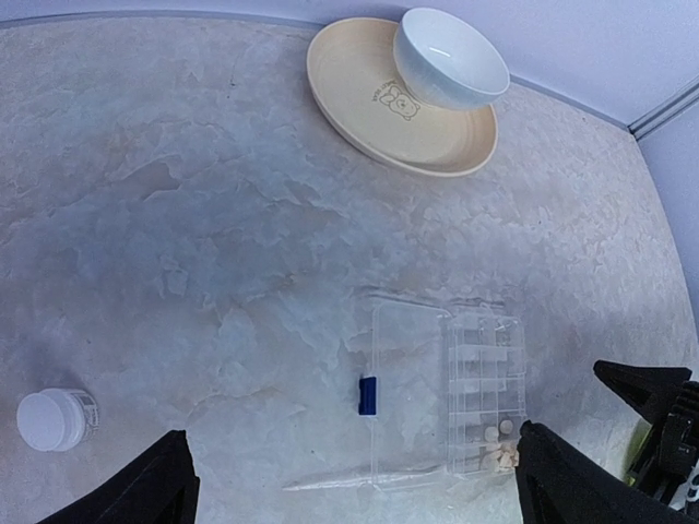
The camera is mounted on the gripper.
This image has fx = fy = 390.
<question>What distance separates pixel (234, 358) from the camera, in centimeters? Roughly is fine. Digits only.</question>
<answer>23</answer>
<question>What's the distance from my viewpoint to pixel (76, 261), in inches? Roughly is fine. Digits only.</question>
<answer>8</answer>
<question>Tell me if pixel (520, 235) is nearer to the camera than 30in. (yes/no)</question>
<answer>yes</answer>
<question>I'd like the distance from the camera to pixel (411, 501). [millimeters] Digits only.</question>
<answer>236</answer>
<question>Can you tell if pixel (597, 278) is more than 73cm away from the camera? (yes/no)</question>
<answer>no</answer>
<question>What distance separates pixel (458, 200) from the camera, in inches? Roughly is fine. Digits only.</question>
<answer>13</answer>
